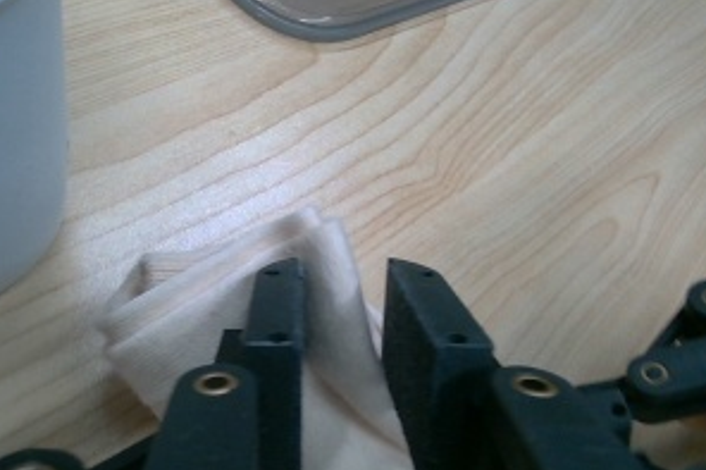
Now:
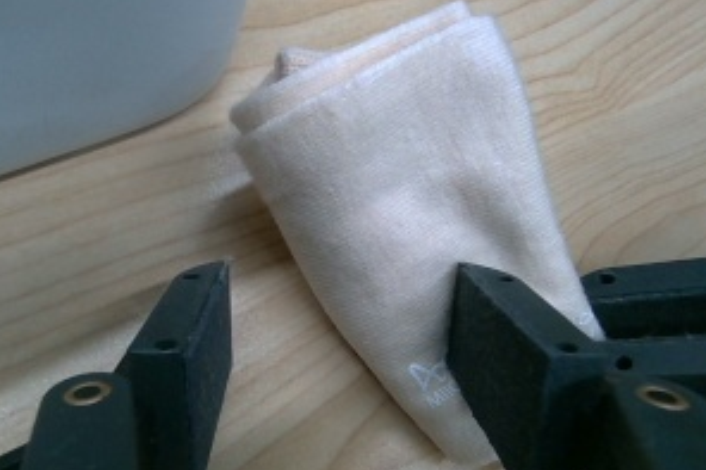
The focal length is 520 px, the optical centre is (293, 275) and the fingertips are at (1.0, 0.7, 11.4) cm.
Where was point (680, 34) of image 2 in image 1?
[503, 110]
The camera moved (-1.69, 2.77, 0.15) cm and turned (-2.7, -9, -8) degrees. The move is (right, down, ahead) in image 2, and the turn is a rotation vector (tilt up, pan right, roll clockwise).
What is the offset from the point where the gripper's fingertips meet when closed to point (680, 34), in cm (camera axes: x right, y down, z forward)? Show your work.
In image 1: (503, 110)
Lens distortion: small
Corrected for the turn = (503, 110) rotated by (2.7, 9, 8) degrees = (635, 107)
Shift in y = 107 - 34 = 73 px
Pixels from centre = 107 - 275 = -168 px
Depth = (focal length * move down - pixels from centre * move ahead) / shift = (520 * 2.77 - (-168) * 0.15) / 73 = (1440.4 - (-25.2)) / 73 = 1465.6 / 73 = 20.1 cm
Right of the camera: about 15.2 cm
Down from the camera: about -9.4 cm
From the fingertips = (right, down, depth) - fingertips = (15.2, -9.4, 20.1) - (1.0, 0.7, 11.4) = (14.2, -10.1, 8.7) cm
If I closed now, would that point be between the fingertips? no
